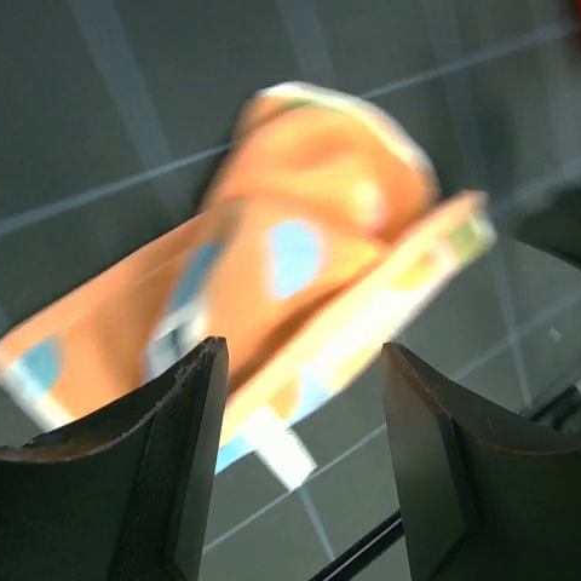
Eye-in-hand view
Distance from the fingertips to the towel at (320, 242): 118 mm.
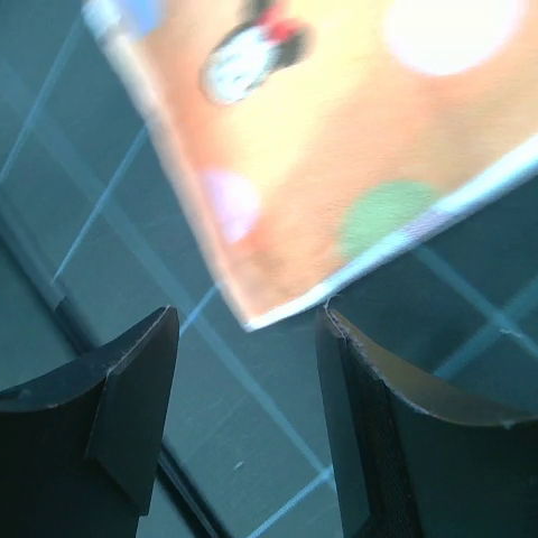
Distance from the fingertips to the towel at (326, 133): 108 mm.
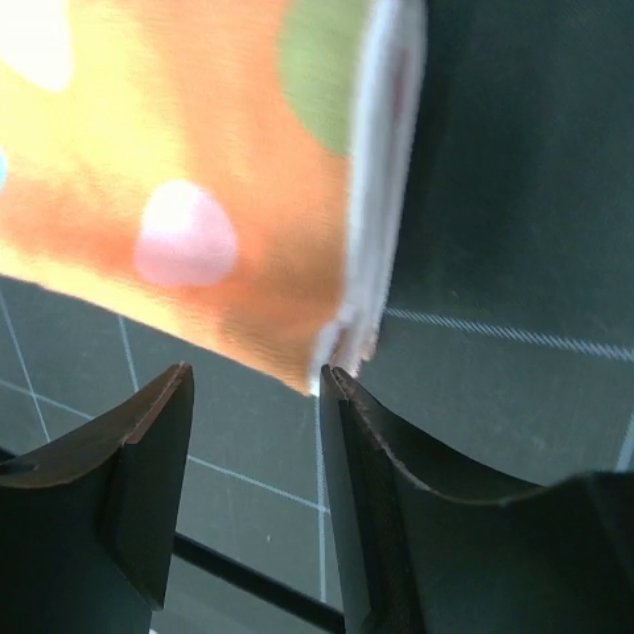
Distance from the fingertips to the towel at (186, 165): 76 mm.
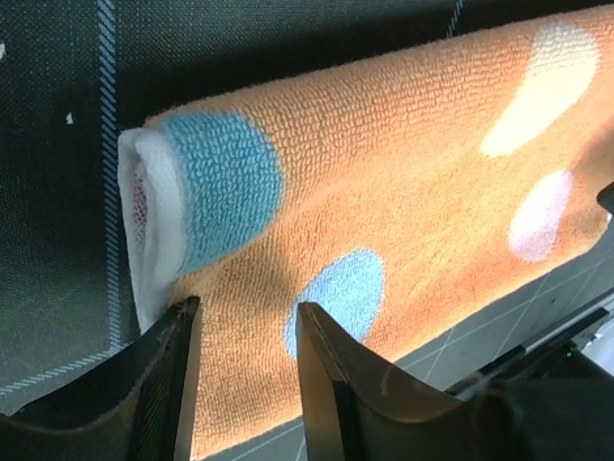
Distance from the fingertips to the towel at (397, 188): 57 mm.
